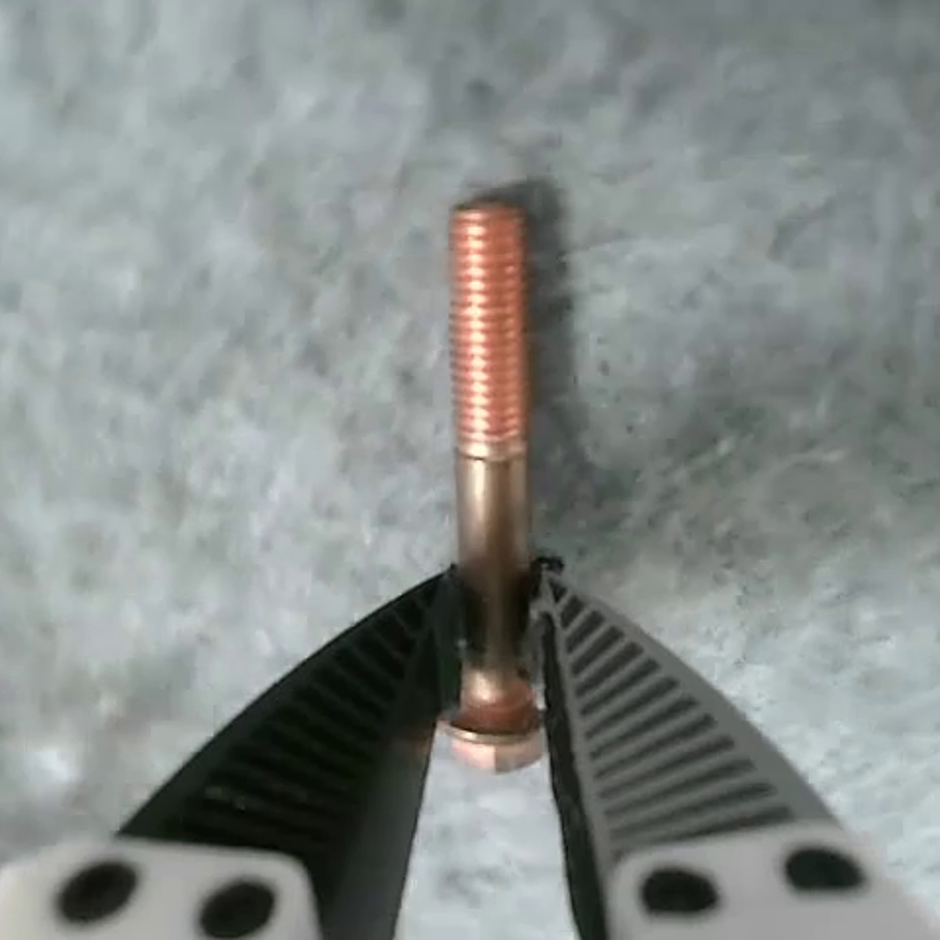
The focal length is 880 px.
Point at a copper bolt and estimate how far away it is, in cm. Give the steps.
Location: (498, 709)
Endpoints: (494, 204), (494, 741)
Size in pixels = 741 - 204 = 537 px
Physical size ~ 7.2 cm
Distance from the camera = focal length * physical size / size in pixels = 880 * 7.2 / 537 = 11.8 cm
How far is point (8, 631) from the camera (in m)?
0.135
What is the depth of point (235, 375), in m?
0.115
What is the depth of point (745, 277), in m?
0.112
